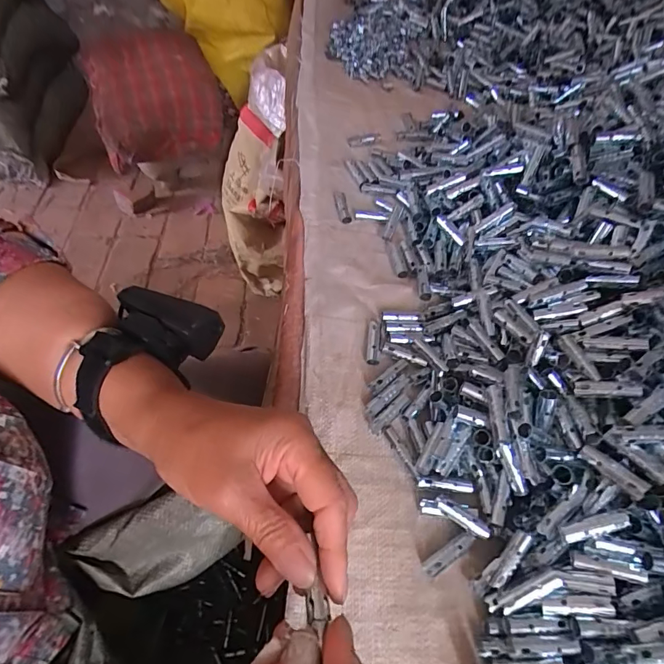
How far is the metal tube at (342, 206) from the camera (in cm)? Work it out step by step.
Opposite edges: (337, 191), (347, 224)
Actual span ≈ 3.6 cm
Span in pixels = sqrt((347 - 337)^2 + (224 - 191)^2) = 34 px
Focal length ≈ 430 px
Distance from the camera = focal length * actual span / span in pixels = 430 * 3.6 / 34 = 45.5 cm
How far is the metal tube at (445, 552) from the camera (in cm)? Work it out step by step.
Opposite edges: (425, 573), (472, 535)
Actual span ≈ 4.0 cm
Span in pixels = sqrt((472 - 425)^2 + (573 - 535)^2) = 60 px
Distance from the camera = focal length * actual span / span in pixels = 430 * 4.0 / 60 = 28.7 cm
